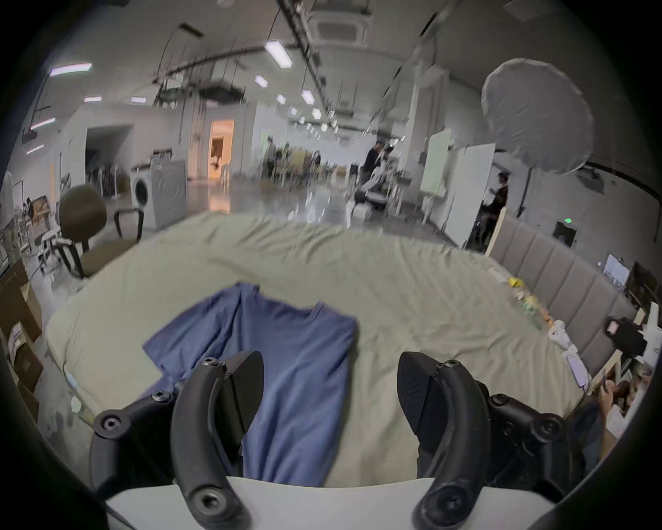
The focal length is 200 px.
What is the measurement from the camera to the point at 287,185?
481.5cm

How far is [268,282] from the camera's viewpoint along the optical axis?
0.500 m

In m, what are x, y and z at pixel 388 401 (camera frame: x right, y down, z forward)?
(0.096, 0.229, 0.272)

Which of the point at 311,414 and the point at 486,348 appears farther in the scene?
the point at 486,348

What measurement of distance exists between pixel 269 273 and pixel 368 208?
2.980m

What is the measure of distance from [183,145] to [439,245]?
26.021 ft

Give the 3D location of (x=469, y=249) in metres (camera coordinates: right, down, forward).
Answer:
(2.196, -0.257, 2.634)

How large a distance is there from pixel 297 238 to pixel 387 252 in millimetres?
379

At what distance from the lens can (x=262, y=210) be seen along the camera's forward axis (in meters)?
2.650

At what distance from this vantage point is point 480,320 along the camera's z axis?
0.493 meters

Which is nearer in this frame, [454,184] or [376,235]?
[376,235]

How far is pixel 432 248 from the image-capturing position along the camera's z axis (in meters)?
0.965

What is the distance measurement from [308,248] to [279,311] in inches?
13.58

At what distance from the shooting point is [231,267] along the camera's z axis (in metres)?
0.527

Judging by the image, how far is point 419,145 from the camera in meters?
4.681

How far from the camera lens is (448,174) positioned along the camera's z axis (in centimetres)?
347.9

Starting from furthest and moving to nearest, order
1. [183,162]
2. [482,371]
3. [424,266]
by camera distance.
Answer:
[183,162]
[424,266]
[482,371]

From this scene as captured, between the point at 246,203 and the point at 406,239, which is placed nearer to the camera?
the point at 406,239

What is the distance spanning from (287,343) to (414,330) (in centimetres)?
29.6

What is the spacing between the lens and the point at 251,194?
3.477 metres

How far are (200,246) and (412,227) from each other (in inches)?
126.97

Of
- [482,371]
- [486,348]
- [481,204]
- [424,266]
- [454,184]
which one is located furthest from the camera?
[454,184]

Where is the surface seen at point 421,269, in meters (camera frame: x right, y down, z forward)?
(0.359, 0.014, 0.727)
